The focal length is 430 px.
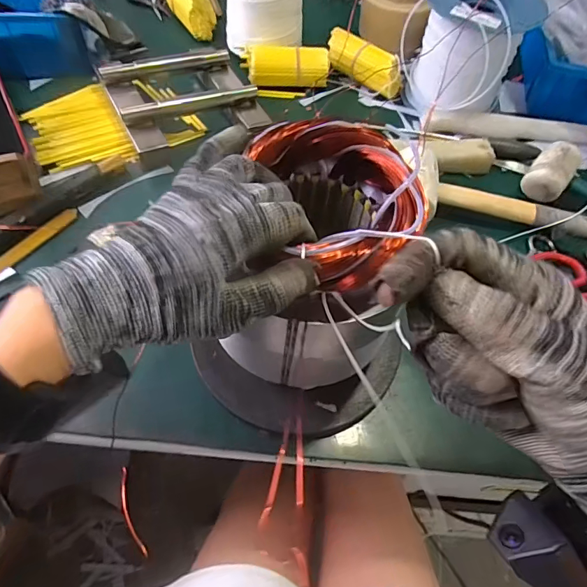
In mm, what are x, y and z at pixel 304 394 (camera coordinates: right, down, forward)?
(9, 88, 377)

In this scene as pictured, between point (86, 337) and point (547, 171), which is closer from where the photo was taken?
point (86, 337)

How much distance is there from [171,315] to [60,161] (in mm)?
429

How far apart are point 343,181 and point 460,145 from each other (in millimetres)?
314

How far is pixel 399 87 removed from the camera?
649 millimetres

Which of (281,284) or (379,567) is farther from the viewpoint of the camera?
(379,567)

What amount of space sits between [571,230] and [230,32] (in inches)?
21.92

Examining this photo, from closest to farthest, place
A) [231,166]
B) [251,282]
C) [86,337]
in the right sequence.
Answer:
[86,337] < [251,282] < [231,166]

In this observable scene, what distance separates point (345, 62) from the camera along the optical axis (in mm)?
644

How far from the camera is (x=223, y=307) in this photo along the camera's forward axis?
0.680 feet

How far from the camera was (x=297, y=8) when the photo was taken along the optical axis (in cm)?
64.5

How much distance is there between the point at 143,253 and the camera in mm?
202

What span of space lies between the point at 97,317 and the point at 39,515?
96.5 centimetres

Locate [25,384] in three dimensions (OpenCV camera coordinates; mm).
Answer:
(-114, 39, 184)

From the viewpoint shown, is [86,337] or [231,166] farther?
[231,166]

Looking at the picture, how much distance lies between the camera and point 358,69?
644 millimetres

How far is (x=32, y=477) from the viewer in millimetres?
919

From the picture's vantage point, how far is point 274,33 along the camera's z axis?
0.656m

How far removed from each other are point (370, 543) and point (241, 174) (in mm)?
480

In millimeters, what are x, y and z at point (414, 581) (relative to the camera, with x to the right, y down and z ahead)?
(138, 328, 494)

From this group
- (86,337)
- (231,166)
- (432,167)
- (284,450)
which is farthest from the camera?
(432,167)

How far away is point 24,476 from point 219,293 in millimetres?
968

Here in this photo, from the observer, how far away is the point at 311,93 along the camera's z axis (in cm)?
64.5
